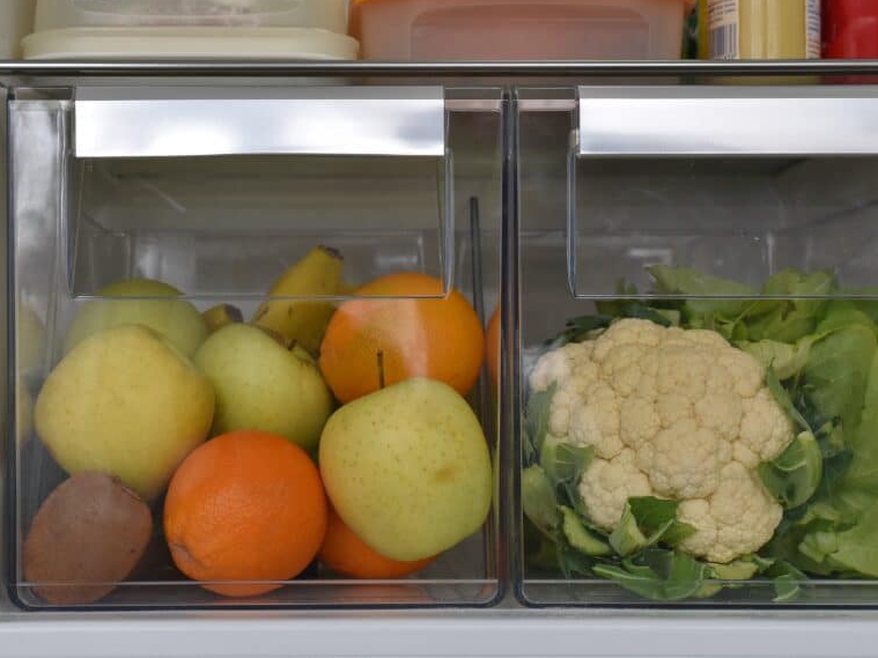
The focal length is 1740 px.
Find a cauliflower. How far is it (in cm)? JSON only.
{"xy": [670, 430], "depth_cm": 80.6}
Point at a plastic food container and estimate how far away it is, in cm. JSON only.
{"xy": [522, 10], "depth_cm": 86.8}
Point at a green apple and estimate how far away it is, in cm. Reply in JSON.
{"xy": [406, 468], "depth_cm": 79.3}
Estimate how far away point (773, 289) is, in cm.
84.7
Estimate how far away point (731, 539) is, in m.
0.796
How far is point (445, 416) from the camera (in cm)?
80.5
